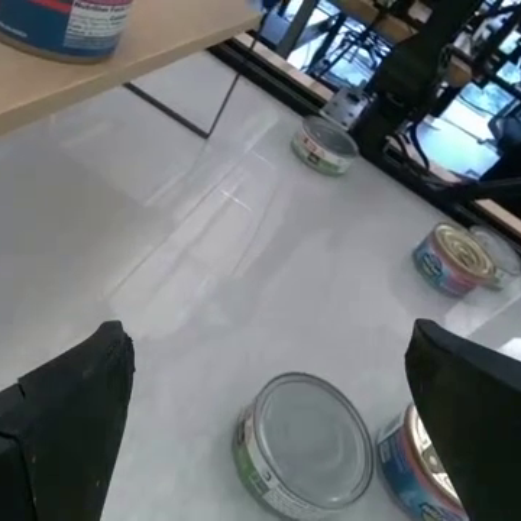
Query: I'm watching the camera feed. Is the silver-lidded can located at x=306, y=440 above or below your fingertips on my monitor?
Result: Below
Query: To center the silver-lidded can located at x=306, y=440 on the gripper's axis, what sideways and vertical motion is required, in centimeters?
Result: Right: 3.9 cm; down: 14.6 cm
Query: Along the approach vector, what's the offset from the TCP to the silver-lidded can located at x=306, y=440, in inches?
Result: 5.5 in
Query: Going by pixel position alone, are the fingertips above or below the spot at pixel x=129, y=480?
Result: Above
